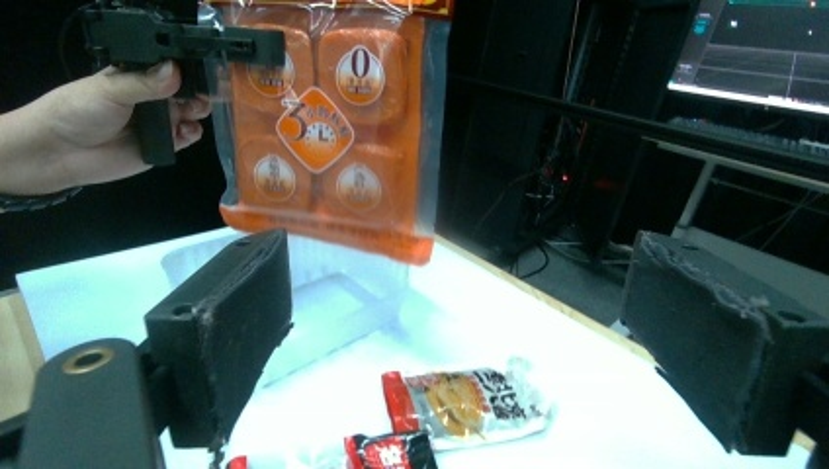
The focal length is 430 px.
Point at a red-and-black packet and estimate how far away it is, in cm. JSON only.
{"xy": [395, 450], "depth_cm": 34.1}
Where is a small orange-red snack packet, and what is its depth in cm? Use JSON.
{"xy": [329, 122], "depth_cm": 31.0}
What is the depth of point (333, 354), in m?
0.448
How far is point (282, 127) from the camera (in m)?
0.318
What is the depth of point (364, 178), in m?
0.322
